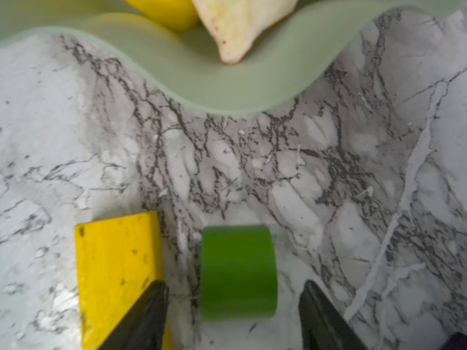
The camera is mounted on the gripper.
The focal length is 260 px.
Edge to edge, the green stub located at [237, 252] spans 30 mm.
